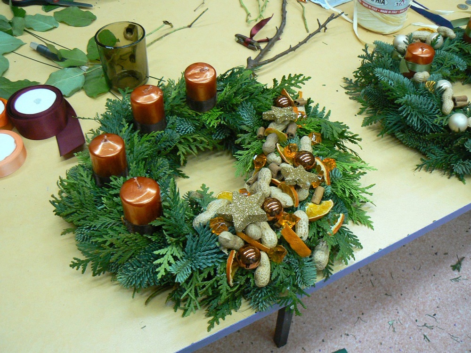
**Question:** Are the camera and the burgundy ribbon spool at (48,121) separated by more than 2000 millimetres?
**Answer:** No

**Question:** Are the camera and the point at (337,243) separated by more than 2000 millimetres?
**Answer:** No

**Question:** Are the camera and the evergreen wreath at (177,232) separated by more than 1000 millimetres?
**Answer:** No

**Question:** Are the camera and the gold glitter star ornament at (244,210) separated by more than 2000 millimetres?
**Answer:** No

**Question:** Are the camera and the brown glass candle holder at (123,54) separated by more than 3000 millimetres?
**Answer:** No

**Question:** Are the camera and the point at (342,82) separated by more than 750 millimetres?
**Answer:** Yes

